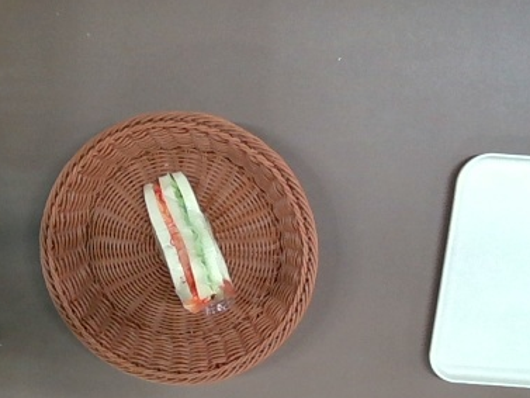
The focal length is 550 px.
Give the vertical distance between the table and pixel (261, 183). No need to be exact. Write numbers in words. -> Two centimetres.
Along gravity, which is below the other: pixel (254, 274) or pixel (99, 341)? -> Pixel (254, 274).
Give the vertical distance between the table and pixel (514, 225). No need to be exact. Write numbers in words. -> Zero centimetres.
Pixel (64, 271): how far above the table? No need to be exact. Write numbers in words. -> Four centimetres.
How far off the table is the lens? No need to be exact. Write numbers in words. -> Sixty centimetres.
